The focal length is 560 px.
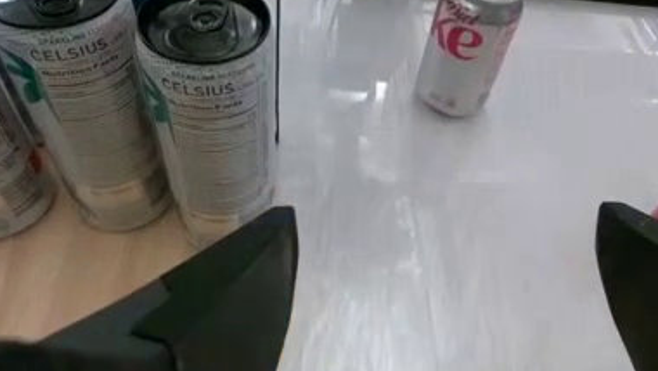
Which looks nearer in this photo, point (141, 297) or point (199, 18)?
point (141, 297)

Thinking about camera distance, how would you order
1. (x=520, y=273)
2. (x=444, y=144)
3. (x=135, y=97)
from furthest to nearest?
(x=444, y=144) → (x=520, y=273) → (x=135, y=97)

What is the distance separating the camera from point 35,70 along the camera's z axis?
24.1 cm

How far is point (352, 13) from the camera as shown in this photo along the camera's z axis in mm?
561

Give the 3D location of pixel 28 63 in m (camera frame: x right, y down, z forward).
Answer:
(-0.121, -0.050, 0.238)

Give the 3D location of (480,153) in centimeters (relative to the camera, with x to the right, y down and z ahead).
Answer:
(12.8, -2.7, 46.6)

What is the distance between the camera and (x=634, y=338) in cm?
9.0

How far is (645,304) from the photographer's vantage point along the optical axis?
0.086 m

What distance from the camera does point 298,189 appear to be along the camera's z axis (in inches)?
17.01

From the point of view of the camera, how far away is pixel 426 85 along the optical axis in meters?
0.477

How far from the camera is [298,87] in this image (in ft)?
1.622

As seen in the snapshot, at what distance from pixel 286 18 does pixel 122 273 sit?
12.15 inches

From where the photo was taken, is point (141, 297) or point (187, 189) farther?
point (187, 189)

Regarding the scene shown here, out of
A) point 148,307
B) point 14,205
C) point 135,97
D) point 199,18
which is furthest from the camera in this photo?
point 14,205

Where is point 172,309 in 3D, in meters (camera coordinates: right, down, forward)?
(-0.018, 0.015, 0.071)

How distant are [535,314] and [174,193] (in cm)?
25.3

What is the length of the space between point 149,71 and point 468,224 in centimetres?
27.1

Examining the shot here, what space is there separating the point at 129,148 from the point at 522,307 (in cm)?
27.4

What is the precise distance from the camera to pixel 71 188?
0.316m

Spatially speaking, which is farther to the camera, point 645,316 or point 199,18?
point 199,18

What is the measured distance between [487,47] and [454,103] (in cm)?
6.5

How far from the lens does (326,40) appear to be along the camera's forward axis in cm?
53.3
